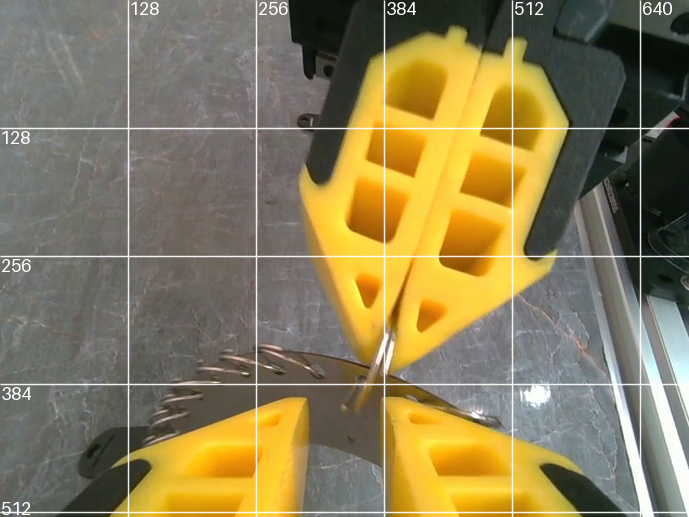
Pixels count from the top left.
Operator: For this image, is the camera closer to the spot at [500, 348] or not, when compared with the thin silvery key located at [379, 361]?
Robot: nope
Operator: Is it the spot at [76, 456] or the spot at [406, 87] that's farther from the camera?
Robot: the spot at [76, 456]
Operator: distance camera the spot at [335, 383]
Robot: about 10.3cm
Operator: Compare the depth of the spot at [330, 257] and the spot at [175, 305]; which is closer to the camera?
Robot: the spot at [330, 257]
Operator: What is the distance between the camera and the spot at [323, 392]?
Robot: about 10.5cm
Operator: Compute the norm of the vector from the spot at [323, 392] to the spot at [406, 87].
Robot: about 7.2cm
